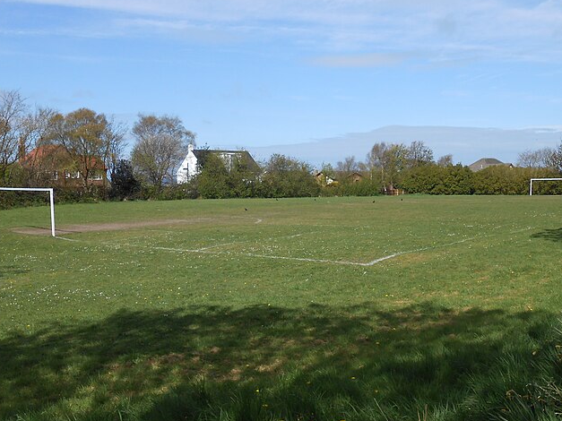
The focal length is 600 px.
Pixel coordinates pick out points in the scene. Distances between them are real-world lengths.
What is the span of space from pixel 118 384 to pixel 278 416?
2.32 meters

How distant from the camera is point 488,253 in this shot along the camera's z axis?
1548 centimetres

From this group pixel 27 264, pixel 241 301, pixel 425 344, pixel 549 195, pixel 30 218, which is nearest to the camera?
pixel 425 344

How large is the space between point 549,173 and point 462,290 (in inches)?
2609

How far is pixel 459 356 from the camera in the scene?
212 inches

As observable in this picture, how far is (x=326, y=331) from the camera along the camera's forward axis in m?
7.59

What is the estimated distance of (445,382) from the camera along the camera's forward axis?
4661 mm

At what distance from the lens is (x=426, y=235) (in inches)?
831

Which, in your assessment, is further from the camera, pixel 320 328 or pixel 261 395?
pixel 320 328

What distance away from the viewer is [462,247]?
17.0 meters

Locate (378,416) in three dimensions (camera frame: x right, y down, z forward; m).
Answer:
(0.60, 1.28, 3.72)

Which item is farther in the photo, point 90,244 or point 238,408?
point 90,244

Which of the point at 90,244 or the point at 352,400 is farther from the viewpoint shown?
the point at 90,244

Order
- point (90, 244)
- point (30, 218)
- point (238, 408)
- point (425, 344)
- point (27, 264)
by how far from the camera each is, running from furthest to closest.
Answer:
point (30, 218), point (90, 244), point (27, 264), point (425, 344), point (238, 408)

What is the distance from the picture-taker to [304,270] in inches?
530

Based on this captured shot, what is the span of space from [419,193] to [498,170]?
935 centimetres

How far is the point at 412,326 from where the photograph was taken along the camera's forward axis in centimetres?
775

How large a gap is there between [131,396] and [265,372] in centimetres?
135

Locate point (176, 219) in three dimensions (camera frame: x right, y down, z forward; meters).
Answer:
(-5.74, 0.47, 32.93)

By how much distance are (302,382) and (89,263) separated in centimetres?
1165

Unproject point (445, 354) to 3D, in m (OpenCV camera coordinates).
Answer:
(1.50, 1.31, 5.49)

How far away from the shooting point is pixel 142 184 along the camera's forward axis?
201ft

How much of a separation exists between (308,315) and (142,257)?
8.97 metres
